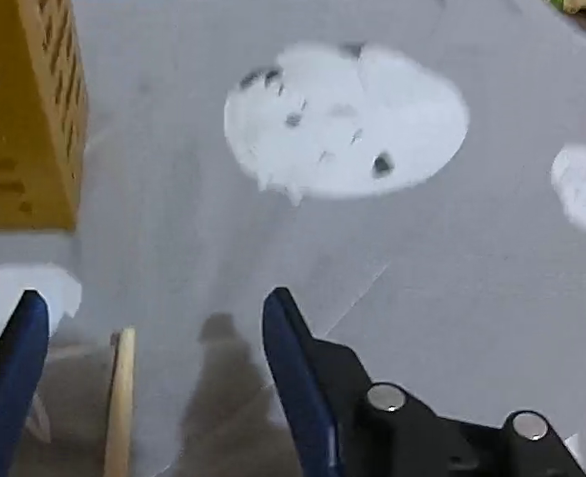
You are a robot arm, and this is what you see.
Measured point to point, the surface at x=406, y=193 and the surface at x=273, y=235 are 5.6 centimetres apart.
Measured point to point, the surface at x=393, y=414 and the surface at x=122, y=269 are 10.6 centimetres apart.
Measured point to point, the surface at x=117, y=466 and the surface at x=459, y=448 are 8.8 centimetres apart.
